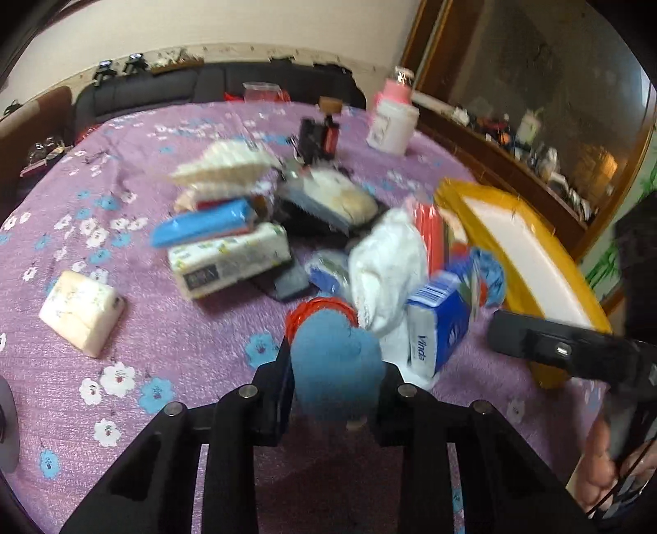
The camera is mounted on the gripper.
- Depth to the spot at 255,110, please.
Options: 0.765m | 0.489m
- 0.489m
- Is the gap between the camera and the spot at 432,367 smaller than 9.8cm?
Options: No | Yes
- No
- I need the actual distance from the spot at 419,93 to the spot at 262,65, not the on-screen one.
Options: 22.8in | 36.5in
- 36.5in
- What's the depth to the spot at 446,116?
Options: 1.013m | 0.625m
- 1.013m
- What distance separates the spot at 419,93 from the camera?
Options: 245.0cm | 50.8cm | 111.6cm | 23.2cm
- 111.6cm
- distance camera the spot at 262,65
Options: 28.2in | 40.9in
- 40.9in
